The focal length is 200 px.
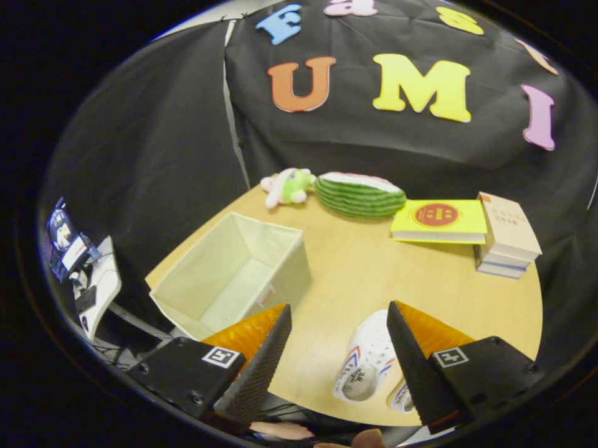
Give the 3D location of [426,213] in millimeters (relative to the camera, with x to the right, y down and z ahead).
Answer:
(359, -38, 490)

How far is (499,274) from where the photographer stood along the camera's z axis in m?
0.301

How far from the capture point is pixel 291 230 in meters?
0.348

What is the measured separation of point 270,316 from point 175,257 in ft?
2.044

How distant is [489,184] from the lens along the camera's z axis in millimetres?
471

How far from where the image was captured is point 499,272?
0.984 ft

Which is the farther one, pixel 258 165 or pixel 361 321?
pixel 258 165

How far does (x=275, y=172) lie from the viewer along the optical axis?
0.982m

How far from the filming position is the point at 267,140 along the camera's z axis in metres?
0.879

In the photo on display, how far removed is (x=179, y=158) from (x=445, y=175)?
115.1cm

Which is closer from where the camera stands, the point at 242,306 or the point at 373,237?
the point at 242,306

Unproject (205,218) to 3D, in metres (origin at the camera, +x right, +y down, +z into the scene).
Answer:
(-0.535, -0.035, 1.054)

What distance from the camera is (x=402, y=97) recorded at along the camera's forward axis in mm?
477

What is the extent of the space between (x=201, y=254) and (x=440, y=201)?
663 mm

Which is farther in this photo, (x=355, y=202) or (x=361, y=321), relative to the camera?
(x=355, y=202)

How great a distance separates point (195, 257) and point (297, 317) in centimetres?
25.2

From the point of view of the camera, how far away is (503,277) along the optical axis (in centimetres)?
29.5

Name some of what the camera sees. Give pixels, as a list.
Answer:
- shoes (369, 364)
